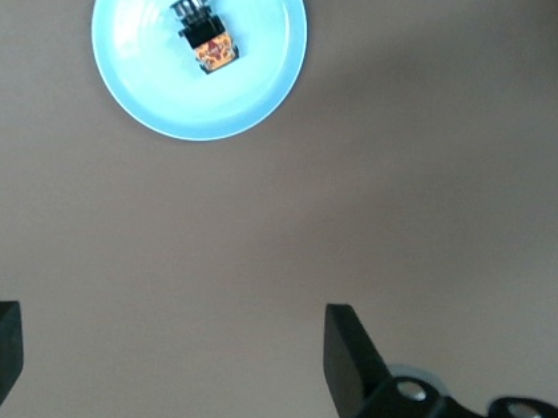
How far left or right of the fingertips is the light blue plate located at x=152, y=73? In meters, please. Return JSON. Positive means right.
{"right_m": -0.037}
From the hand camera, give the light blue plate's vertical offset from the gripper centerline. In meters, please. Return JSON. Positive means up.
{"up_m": 0.094}
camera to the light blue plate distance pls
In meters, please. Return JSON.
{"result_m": 0.463}
